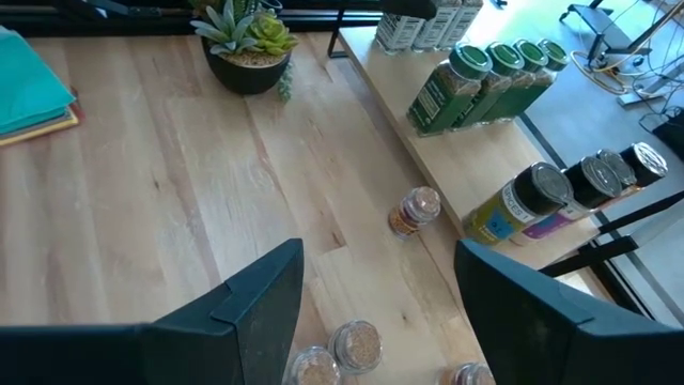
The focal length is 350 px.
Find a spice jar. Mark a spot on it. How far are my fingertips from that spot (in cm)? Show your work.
Where the fingertips would meet: pixel (381, 252), depth ~ 10.9 cm
Spice jar: pixel (417, 210), depth ~ 35.6 cm
Forward = object depth - fingertip depth = 35.6 - 10.9 = 24.7 cm
Right of the fingertips ~ 6.1 cm
Down from the fingertips ~ -0.2 cm
Straight-line distance = sqrt(forward**2 + right**2 + down**2) = sqrt(24.7**2 + 6.1**2 + (-0.2)**2) = 25.4 cm
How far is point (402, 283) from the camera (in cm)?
36.8
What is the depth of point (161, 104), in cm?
38.6
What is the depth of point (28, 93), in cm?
32.4
